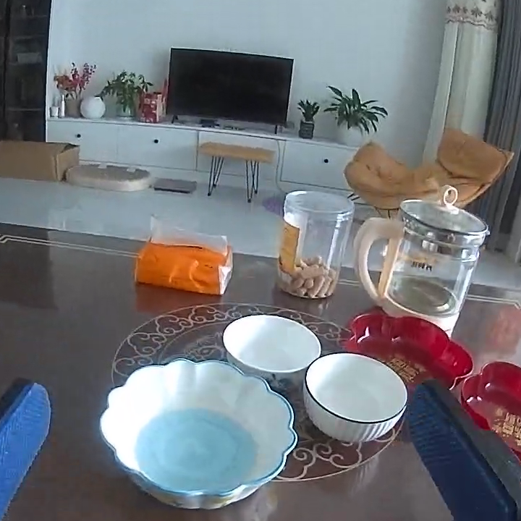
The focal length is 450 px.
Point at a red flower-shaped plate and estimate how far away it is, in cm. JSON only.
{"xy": [506, 400], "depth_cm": 49.0}
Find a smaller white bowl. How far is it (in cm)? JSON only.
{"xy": [354, 397], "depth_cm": 46.1}
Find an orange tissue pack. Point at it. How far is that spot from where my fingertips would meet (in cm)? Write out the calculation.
Where the fingertips would meet: at (224, 372), depth ≈ 13.1 cm
Orange tissue pack: at (181, 260), depth ≈ 70.0 cm
Ahead = object depth − fingertip depth = 70.0 − 13.1 = 56.9 cm
Right of the fingertips ≈ -7.0 cm
Down from the fingertips ≈ -3.0 cm
Straight-line distance = √(ahead² + right² + down²) = √(56.9² + (-7.0)² + (-3.0)²) = 57.4 cm
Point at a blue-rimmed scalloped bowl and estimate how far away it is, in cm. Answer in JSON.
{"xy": [205, 433], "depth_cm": 42.3}
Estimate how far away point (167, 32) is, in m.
2.903
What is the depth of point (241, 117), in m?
3.053
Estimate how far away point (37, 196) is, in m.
2.673
